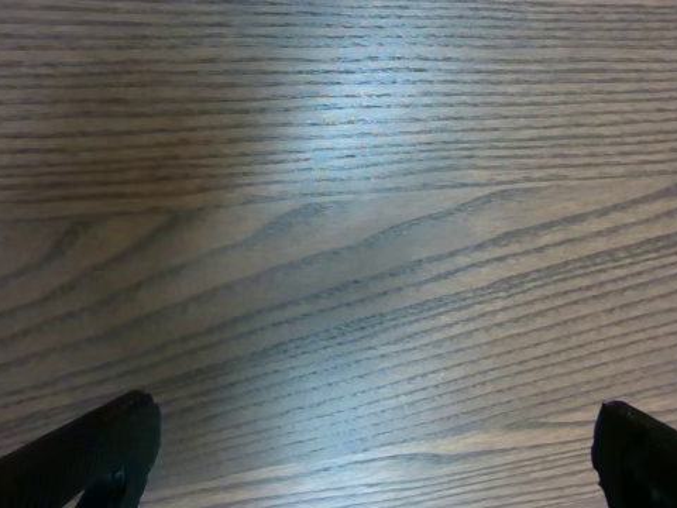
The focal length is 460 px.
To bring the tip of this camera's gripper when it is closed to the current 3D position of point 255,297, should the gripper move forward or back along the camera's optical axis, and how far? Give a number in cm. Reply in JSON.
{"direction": "forward", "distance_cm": 9.4}

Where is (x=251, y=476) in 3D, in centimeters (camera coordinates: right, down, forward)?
(-3.9, 10.1, 21.0)

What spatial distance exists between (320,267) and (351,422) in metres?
0.08

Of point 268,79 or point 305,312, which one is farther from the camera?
point 305,312

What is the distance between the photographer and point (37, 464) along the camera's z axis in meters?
0.07

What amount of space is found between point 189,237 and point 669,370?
0.25 meters

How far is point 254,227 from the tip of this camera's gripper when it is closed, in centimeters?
10.6

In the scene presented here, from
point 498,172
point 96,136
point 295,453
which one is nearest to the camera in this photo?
point 96,136

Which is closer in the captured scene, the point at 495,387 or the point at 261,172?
the point at 261,172

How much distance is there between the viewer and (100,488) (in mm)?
85

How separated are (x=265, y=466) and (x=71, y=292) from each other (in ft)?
0.36

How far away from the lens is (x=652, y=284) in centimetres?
21.3

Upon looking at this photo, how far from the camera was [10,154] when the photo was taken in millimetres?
166

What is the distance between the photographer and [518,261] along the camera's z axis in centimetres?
20.0

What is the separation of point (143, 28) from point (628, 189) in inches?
8.17

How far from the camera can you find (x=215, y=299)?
0.19 meters

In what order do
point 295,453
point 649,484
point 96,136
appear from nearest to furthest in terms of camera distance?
point 649,484
point 96,136
point 295,453

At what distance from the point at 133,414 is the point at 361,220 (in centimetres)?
11.7

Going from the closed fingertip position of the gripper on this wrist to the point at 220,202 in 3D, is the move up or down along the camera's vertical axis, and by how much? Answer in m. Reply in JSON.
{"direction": "up", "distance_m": 0.054}

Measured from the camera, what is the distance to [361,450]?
215 mm

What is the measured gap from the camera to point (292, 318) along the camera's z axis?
19.3 centimetres

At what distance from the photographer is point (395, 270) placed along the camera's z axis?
0.19 metres

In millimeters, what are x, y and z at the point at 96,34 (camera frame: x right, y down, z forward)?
(-80, -73, 159)

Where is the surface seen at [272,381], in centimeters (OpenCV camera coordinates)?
(-2.8, 5.5, 20.0)

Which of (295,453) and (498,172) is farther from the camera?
(295,453)

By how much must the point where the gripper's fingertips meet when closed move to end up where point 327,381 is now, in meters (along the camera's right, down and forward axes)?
(-0.012, 0.022, 0.109)

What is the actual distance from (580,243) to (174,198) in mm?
175
